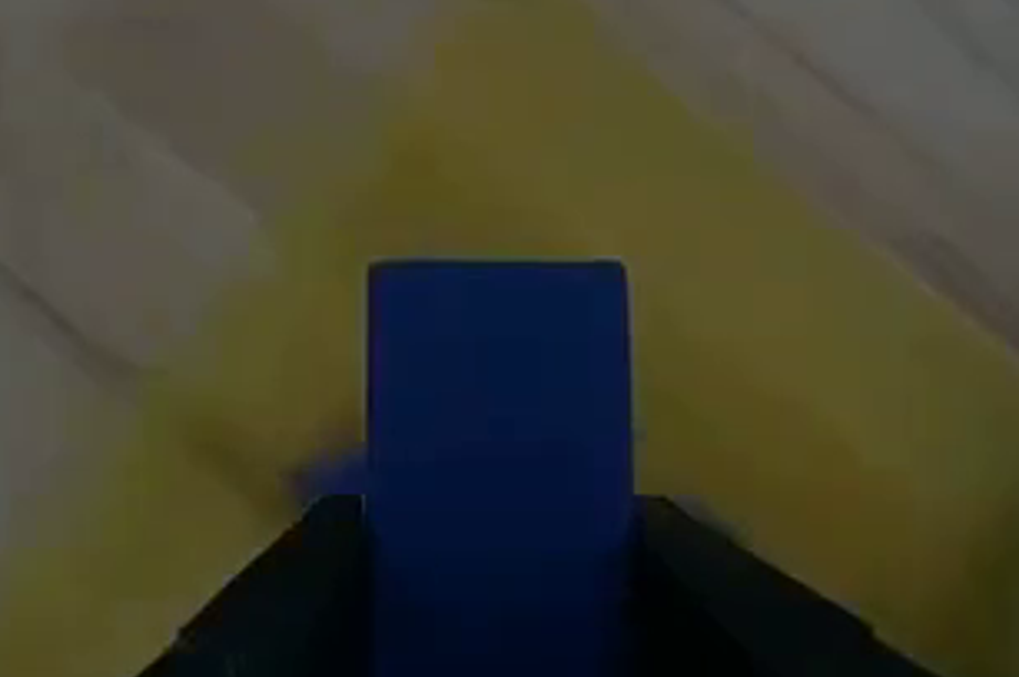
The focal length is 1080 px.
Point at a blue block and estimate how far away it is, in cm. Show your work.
Pixel: (499, 516)
Endpoints: (374, 603), (623, 601)
Size in the image = √((623 - 374)² + (603 - 601)²) = 249 px
Physical size ≈ 2.2 cm
Distance from the camera = focal length × physical size / size in the image = 1080 × 2.2 / 249 = 9.5 cm
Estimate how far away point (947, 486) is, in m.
0.269
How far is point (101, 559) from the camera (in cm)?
24.6
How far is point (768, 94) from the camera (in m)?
0.276
